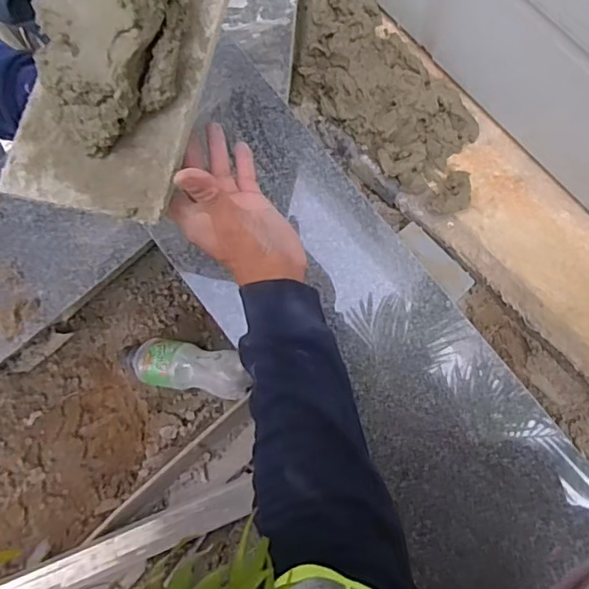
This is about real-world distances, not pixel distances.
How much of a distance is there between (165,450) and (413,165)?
48.3 cm

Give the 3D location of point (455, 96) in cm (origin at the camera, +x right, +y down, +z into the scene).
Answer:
(21.0, -25.8, 66.0)

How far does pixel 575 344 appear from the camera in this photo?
601mm

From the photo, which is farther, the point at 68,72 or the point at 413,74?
the point at 413,74

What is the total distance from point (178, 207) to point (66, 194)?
0.081m

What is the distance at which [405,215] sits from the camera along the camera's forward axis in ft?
2.248

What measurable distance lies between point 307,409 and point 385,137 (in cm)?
40.6

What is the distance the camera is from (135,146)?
17.26 inches

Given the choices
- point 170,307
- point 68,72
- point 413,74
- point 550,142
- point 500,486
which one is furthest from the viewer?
point 170,307

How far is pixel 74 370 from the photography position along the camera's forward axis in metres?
0.784

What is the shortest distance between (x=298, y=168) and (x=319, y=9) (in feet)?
0.850

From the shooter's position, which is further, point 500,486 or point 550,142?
point 550,142

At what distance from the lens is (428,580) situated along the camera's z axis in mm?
531

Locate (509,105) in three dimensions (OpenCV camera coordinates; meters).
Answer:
(0.267, -0.234, 0.620)

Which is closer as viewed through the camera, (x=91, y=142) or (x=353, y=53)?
(x=91, y=142)

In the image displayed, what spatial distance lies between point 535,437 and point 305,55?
56.6 cm

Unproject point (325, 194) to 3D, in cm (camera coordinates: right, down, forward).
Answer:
(3.9, -11.3, 60.2)

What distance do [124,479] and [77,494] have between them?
6.9 centimetres

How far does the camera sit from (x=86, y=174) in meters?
0.439

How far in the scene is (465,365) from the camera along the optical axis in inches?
21.59

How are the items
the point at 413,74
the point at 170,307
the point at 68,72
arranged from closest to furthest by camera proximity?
the point at 68,72
the point at 413,74
the point at 170,307

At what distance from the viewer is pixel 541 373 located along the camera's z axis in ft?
2.149

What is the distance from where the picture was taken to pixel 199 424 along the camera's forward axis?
721 mm
